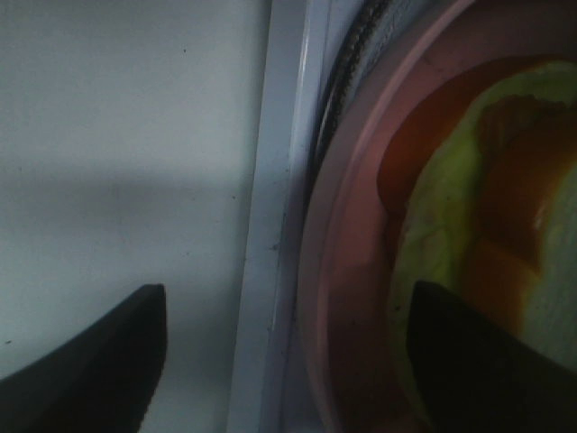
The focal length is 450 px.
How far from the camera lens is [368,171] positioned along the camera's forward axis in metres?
0.158

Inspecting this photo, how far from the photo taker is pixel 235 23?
7.20 inches

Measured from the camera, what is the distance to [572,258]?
13.6 cm

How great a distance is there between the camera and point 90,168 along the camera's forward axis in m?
0.168

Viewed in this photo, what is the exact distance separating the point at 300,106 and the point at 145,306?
0.277 feet

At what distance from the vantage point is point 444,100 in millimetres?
157

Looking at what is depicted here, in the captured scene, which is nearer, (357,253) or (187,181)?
(357,253)

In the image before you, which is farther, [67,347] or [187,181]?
[187,181]

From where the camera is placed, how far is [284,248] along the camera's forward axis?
0.519 feet

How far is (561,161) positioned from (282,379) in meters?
0.118

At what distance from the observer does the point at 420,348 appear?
0.113 meters

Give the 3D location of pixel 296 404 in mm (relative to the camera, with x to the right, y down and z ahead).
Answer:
(3, 79, 175)

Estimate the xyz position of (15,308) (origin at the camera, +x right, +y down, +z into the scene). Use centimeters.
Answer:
(-9.9, 4.0, 16.5)

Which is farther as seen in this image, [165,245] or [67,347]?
[165,245]

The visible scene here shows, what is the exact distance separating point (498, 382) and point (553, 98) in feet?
0.404

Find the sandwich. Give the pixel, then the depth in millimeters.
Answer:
[469,199], 148 millimeters

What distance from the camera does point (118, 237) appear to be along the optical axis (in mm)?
177

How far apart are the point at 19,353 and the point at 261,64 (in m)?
0.146
